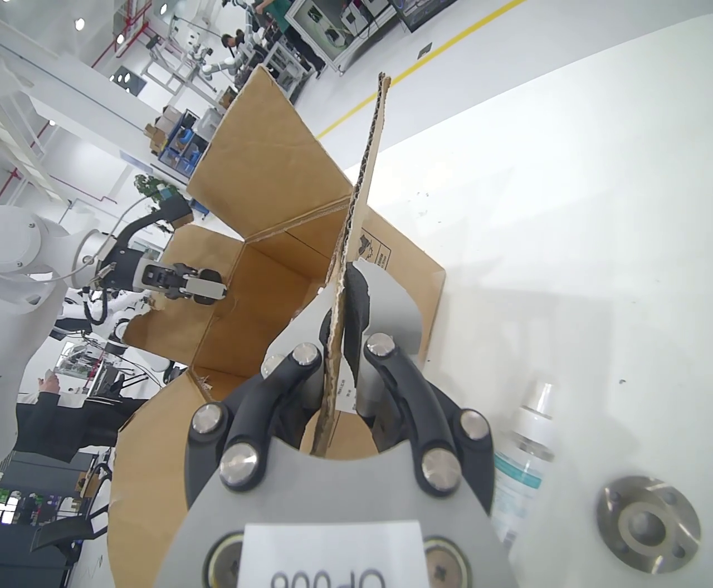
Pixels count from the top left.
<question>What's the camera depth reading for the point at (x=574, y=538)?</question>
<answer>16.0 centimetres</answer>
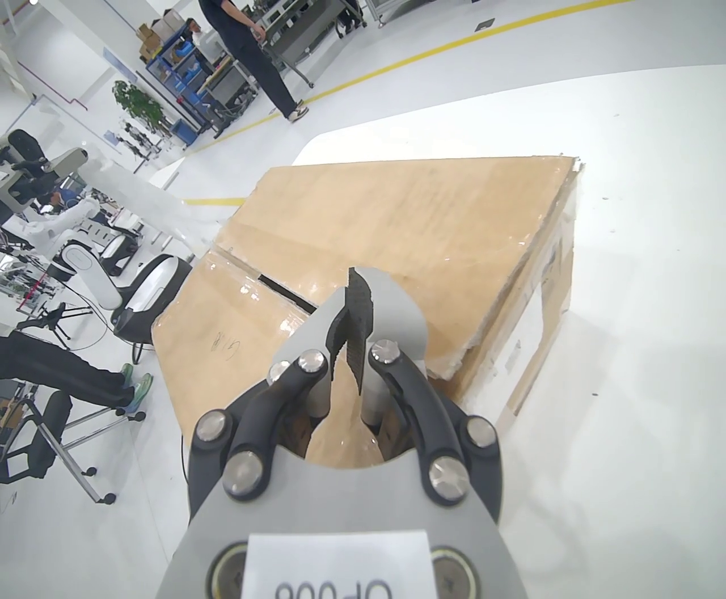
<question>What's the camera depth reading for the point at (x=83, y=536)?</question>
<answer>145.2 centimetres</answer>
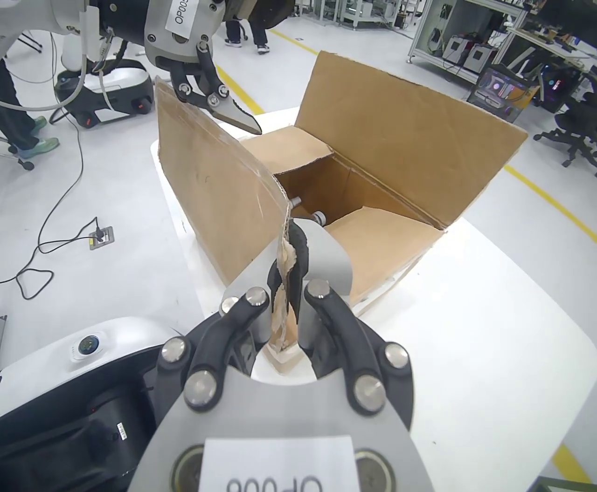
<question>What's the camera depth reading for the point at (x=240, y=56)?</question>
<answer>266.5 centimetres</answer>
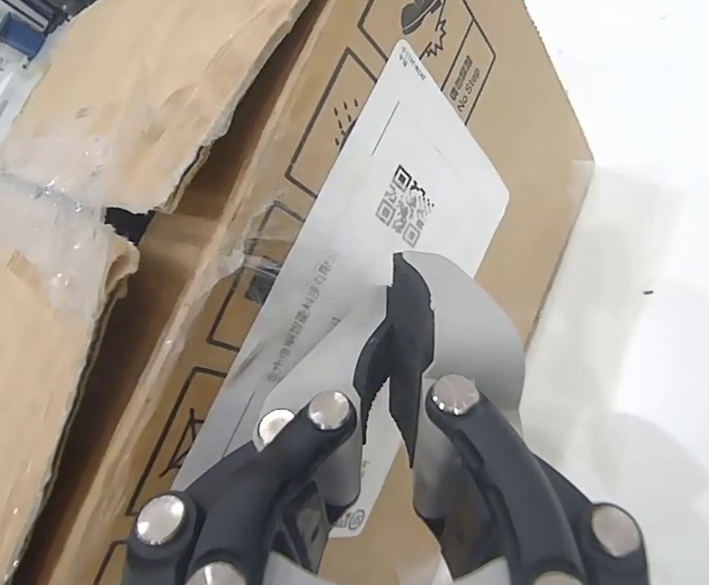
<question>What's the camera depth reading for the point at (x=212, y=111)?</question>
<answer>9.4 centimetres</answer>
